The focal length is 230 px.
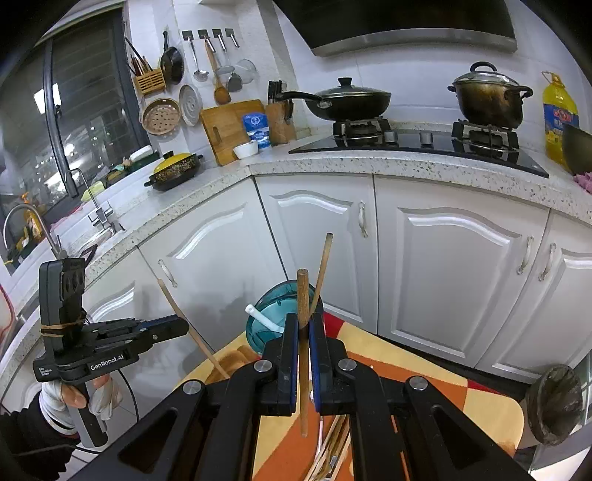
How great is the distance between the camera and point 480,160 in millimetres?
337

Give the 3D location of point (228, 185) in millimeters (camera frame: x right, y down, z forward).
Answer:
(-223, -249, 680)

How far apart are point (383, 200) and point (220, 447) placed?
568mm

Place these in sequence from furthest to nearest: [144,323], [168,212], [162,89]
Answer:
[162,89]
[168,212]
[144,323]

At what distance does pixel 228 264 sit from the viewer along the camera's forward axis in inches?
30.97

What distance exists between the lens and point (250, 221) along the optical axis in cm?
81.8

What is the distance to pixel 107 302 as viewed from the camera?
0.475 meters

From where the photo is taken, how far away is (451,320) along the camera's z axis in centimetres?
57.9

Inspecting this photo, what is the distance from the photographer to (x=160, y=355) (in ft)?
2.088

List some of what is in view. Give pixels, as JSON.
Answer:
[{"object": "brown chopstick", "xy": [302, 332]}]

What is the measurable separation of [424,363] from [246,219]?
2.329 ft

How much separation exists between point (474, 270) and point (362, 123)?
2.083 ft

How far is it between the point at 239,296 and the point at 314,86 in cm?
107.8

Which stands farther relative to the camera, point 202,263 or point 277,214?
point 277,214

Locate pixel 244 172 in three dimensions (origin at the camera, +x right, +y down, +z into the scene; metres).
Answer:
(-0.182, -0.302, 0.711)

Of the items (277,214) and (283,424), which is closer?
(283,424)

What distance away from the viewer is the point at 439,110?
64.5 cm

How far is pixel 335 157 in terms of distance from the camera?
50.6cm
